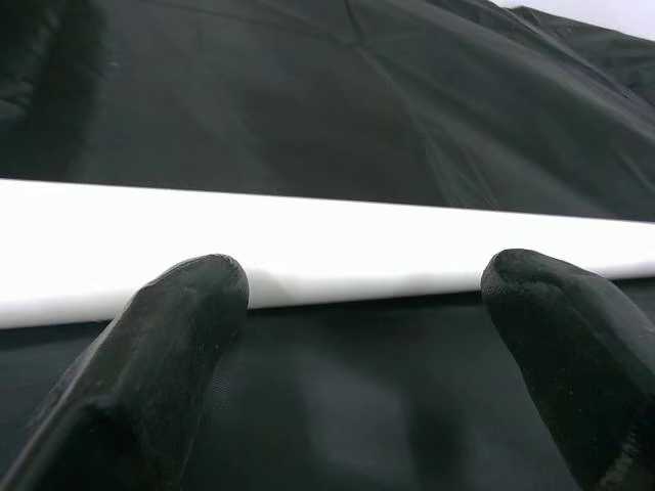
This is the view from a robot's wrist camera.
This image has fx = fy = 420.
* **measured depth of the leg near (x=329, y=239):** 129 mm
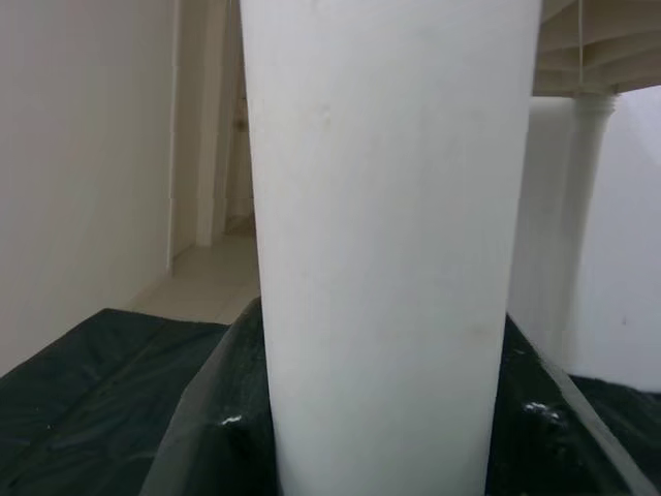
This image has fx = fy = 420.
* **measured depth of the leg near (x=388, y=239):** 54 mm
